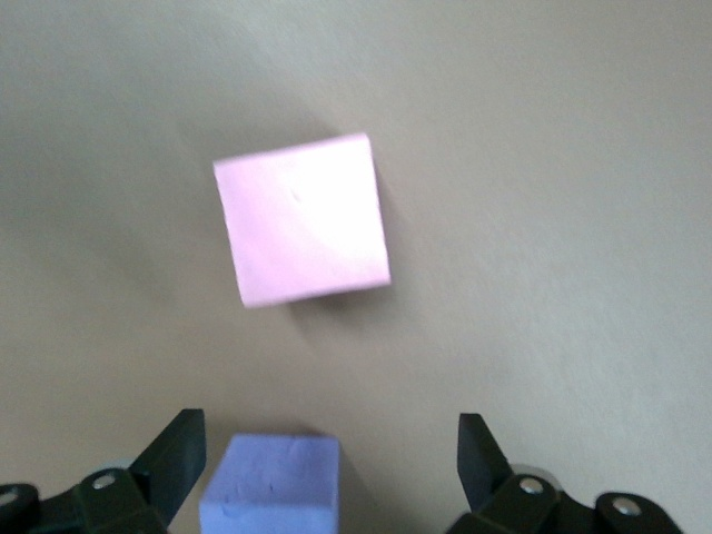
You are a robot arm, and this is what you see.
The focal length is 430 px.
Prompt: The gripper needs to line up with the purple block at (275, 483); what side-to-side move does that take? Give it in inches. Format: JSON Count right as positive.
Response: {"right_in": -1.2}

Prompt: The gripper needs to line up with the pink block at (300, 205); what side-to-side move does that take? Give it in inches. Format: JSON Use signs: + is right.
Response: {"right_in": -0.5}

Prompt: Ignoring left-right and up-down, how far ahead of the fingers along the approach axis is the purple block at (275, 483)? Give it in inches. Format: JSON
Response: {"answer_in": 1.8}

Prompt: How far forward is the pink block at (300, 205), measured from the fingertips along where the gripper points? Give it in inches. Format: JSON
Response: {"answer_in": 0.7}

